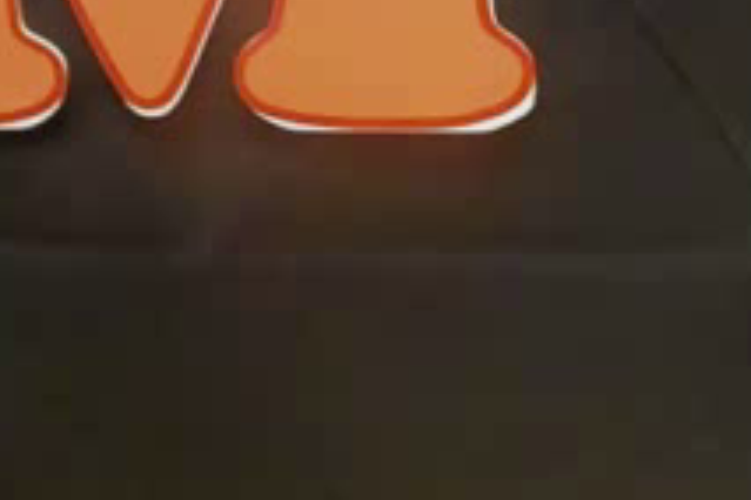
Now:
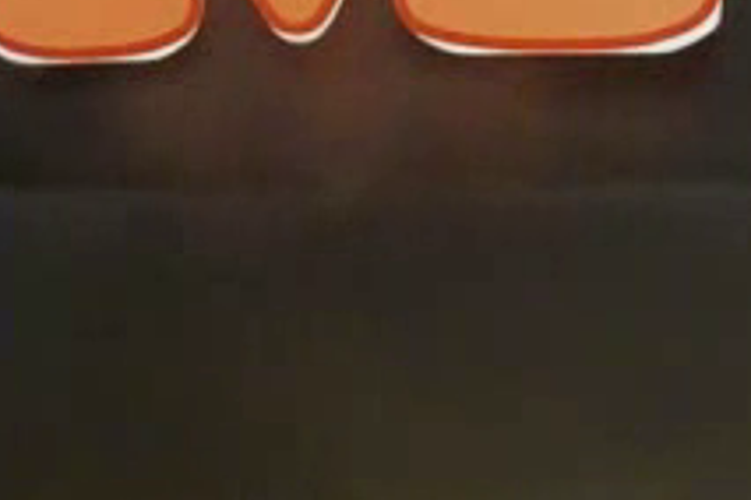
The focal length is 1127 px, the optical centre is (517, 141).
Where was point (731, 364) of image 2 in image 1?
[557, 418]
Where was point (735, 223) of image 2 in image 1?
[554, 288]
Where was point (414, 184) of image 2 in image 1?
[256, 247]
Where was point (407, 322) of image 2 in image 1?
[253, 371]
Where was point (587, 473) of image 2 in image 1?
out of view
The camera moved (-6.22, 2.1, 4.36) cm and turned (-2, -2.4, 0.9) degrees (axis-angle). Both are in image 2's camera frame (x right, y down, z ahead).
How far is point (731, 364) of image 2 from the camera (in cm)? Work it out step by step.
Match in image 1: (557, 418)
Lens distortion: too large to triangulate
Depth by eye ~ 58.1 cm
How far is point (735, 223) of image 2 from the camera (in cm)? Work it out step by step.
Match in image 1: (554, 288)
Lens distortion: too large to triangulate
Depth by eye ~ 55.2 cm
